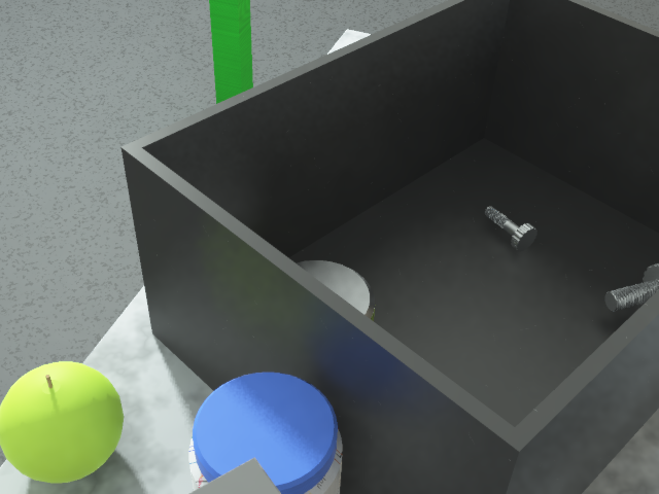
Depth-wise, of point x=584, y=50 and the jar @ x=269, y=433, the nearer is the jar @ x=269, y=433.
Comparing how far point x=163, y=110 and the bolt @ x=518, y=234 are from the camera, the nearer is the bolt @ x=518, y=234.
The distance from the camera to point x=415, y=1 is 259.2 cm.
The distance separating the jar @ x=269, y=433 and point x=445, y=89 is roughly 40.1 cm.
Relative to the camera, point x=232, y=190 sits at a depth of 59.0 cm.
From where the picture was taken, point x=417, y=333 is about 62.6 cm away.
Seen from the camera, point x=445, y=89 lies at a depth of 72.5 cm.
The 3D distance between the bolt @ x=518, y=234 and point x=417, y=333 comes to 13.3 cm.
